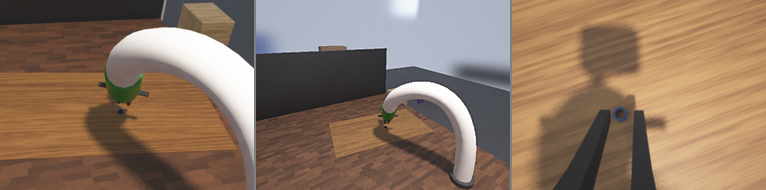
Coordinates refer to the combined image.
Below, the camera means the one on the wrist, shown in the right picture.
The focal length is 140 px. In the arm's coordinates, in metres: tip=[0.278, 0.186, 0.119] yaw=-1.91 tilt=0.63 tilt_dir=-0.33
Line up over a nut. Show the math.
Nut: pixel (616, 111)
Spot straight below the gripper: (625, 116)
Offset right in the image ≈ -0.009 m
Offset up in the image ≈ 0.005 m
Image right, in the arm's axes = (cos(yaw), sin(yaw)) = (cos(-1.91), sin(-1.91)) = (-0.333, -0.943)
Image up, in the arm's axes = (-sin(yaw), cos(yaw)) = (0.943, -0.333)
Move = offset right * image right + offset up * image up = -0.009 * (-0.333, -0.943) + 0.005 * (0.943, -0.333) = (0.008, 0.007) m
Goal = tip + move = (0.278, 0.186) + (0.008, 0.007) = (0.286, 0.193) m
Distance to move = sqrt(0.008^2 + 0.007^2) = 0.011 m
Lined up to begin with (within 0.02 m)? 0.011 < 0.02, so yes
